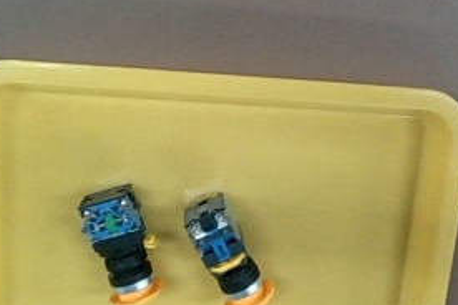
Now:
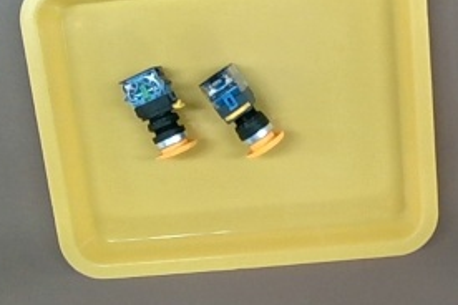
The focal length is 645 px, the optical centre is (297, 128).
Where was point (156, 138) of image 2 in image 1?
[115, 280]
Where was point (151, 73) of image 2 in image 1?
[122, 199]
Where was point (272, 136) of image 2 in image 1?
[262, 293]
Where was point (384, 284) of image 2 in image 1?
out of view
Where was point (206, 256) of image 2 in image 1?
out of view
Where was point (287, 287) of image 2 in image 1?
out of view
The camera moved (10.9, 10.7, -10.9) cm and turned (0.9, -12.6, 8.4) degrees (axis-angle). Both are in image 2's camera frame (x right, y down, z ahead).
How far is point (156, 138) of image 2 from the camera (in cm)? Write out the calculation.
Match in image 1: (115, 280)
Lens distortion: small
With the camera's turn undone = (115, 280) rotated by (-0.9, 12.6, -8.4) degrees = (284, 300)
Disparity in y = 300 − 138 = 162 px
Pixels from centre = 300 − 128 = 172 px
Depth = (focal length × move down − pixels from centre × move ahead) ÷ disparity = (645 × 10.7 − 172 × (-10.9)) ÷ 162 = (6901.5 − (-1874.8)) ÷ 162 = 8776.3 ÷ 162 = 54.2 cm
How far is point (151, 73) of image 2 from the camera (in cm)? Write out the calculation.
Match in image 1: (122, 199)
Lens distortion: small
With the camera's turn undone = (122, 199) rotated by (-0.9, 12.6, -8.4) degrees = (280, 221)
Disparity in y = 221 − 73 = 148 px
Pixels from centre = 221 − 128 = 93 px
Depth = (focal length × move down − pixels from centre × move ahead) ÷ disparity = (645 × 10.7 − 93 × (-10.9)) ÷ 148 = (6901.5 − (-1013.7)) ÷ 148 = 7915.2 ÷ 148 = 53.5 cm
